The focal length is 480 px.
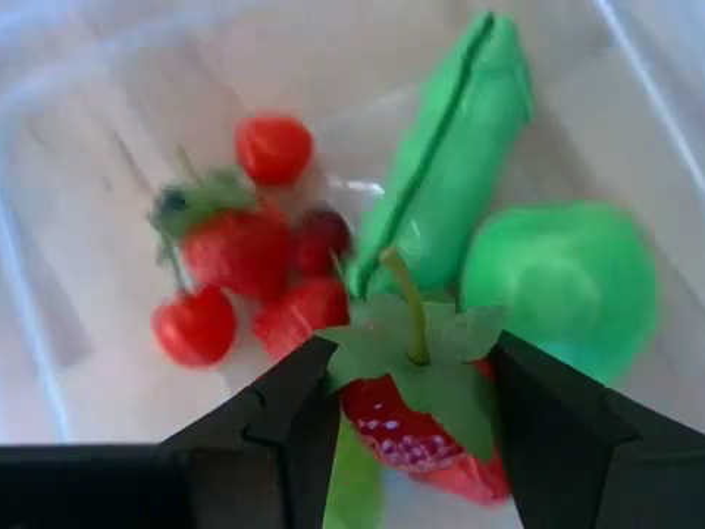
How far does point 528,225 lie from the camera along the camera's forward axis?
12.9cm

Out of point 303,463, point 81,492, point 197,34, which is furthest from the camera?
point 197,34

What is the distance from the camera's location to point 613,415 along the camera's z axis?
6.4cm

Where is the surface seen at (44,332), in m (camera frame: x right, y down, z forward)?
(-0.110, 0.024, 0.174)

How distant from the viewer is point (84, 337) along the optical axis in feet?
0.563

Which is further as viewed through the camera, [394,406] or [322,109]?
[322,109]

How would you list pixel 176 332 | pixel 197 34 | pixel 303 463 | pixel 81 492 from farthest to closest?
pixel 197 34
pixel 176 332
pixel 303 463
pixel 81 492

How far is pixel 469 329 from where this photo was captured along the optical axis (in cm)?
9.6

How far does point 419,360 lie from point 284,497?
3.8cm

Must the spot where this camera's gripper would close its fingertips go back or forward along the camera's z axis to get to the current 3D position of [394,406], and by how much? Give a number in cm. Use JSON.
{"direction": "back", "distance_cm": 2.2}

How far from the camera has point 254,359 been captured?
0.534 feet

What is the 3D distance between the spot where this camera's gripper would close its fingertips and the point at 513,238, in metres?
0.043

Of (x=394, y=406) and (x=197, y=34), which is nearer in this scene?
(x=394, y=406)

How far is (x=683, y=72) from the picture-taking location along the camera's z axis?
0.158 meters

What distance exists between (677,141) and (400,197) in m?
0.100

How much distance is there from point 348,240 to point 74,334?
0.104m

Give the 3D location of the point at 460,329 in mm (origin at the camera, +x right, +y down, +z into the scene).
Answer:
(22, 13, 95)

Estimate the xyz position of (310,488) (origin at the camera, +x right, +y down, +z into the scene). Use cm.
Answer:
(-0.6, 3.4, 7.3)

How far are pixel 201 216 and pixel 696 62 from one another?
0.577 feet

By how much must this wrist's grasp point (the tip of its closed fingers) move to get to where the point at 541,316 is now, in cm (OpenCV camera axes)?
(3.2, -0.7, 0.9)

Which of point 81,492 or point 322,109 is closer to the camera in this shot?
point 81,492

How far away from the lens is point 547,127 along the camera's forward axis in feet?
0.529

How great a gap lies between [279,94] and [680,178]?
0.466 feet

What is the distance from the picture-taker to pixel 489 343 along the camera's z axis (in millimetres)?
96

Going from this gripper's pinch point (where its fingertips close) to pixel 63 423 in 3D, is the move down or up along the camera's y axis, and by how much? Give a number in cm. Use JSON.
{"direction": "down", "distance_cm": 3.5}

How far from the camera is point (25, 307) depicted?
6.93 inches

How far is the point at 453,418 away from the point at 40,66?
20.3cm
